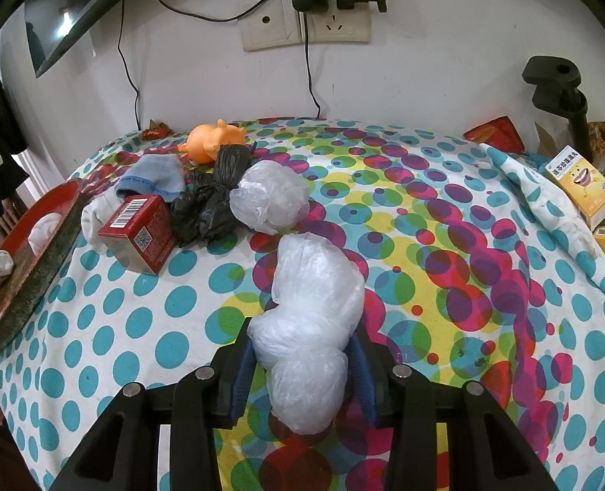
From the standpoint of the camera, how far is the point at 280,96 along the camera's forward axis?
0.317 meters

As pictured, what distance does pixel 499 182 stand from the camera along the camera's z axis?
191mm

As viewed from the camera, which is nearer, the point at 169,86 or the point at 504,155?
the point at 504,155

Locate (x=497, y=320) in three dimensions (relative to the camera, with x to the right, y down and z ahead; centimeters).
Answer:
(11.1, 4.1, 10.7)

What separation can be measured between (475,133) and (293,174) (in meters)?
0.271

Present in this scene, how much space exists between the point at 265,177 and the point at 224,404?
0.135 metres

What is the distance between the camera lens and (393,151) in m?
0.247

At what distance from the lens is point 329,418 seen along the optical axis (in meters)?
0.075

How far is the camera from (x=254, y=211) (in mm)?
156

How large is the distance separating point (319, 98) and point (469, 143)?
21.0cm

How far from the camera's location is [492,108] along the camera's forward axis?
0.222 meters

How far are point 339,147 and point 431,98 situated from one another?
0.148 m

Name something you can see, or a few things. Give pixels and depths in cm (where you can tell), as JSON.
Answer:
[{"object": "yellow box", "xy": [582, 184]}, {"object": "orange toy", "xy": [214, 141], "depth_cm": 23.0}, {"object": "red carton", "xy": [140, 234], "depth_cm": 14.7}, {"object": "crumpled clear plastic bag", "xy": [311, 322]}, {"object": "black bag", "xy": [212, 199], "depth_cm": 17.0}, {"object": "grey cloth", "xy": [154, 178], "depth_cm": 19.9}]

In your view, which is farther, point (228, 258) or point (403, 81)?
point (403, 81)

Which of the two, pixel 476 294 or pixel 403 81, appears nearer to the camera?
pixel 476 294

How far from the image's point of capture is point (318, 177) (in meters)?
0.223

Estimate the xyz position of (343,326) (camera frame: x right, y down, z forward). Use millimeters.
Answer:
(16, 31, 92)

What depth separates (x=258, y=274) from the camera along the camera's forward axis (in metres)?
0.157
